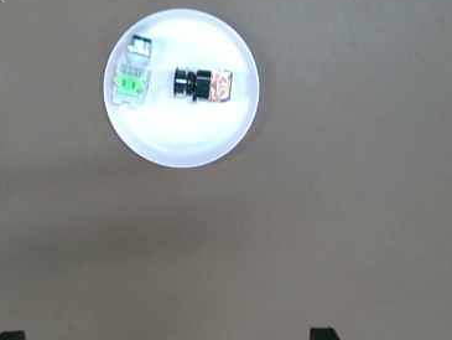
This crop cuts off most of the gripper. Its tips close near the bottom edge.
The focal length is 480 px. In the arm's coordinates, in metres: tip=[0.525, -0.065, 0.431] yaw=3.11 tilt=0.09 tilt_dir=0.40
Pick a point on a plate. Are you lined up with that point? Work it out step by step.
Plate: pixel (183, 143)
Where the gripper would land: (216, 159)
Gap right in the image: about -0.041 m
Gap up in the image: about 0.018 m
Image right, in the arm's axes = (cos(yaw), sin(yaw)) = (cos(3.11), sin(3.11)) = (-1.000, 0.032)
Image up, in the arm's axes = (-sin(yaw), cos(yaw)) = (-0.032, -1.000)
Move = gap right * image right + gap up * image up = -0.041 * (-1.000, 0.032) + 0.018 * (-0.032, -1.000) = (0.040, -0.019) m
Goal = tip + move = (0.525, -0.065) + (0.040, -0.019) = (0.565, -0.084) m
Length of the move = sqrt(0.040^2 + (-0.019)^2) = 0.044 m
Lined up (within 0.02 m)? 0.044 >= 0.02, so no
